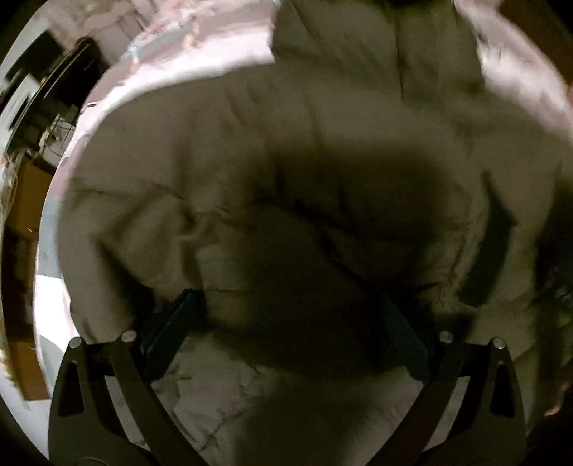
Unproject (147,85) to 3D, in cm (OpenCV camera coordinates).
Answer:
(-24.1, -24.7, 26.3)

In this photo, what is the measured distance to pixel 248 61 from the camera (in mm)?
225

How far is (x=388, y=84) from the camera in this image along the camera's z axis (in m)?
0.137

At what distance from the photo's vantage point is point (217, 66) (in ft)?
0.768

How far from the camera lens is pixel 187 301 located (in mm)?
96

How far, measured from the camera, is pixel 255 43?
0.782 ft

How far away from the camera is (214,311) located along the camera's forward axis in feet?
0.365

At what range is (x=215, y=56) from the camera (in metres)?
0.245

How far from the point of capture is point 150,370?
0.055 metres

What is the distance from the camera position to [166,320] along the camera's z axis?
0.257ft

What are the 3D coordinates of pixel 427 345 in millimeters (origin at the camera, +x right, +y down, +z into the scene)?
(51, 43, 60)
